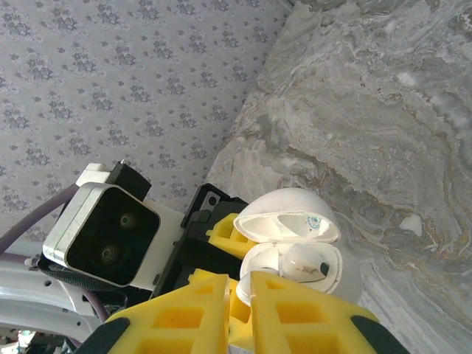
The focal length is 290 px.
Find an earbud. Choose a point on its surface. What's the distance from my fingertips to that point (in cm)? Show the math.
Where the fingertips would meet: at (240, 286), depth ≈ 9.4 cm
Earbud: at (302, 265), depth ≈ 10.3 cm
Ahead = object depth − fingertip depth = 10.3 − 9.4 = 0.9 cm
Right of the fingertips ≈ 2.2 cm
Down from the fingertips ≈ -0.4 cm
Straight-line distance = √(ahead² + right² + down²) = √(0.9² + 2.2² + (-0.4)²) = 2.4 cm
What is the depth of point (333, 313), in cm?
6.5
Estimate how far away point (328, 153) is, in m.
0.39
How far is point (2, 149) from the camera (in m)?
0.59
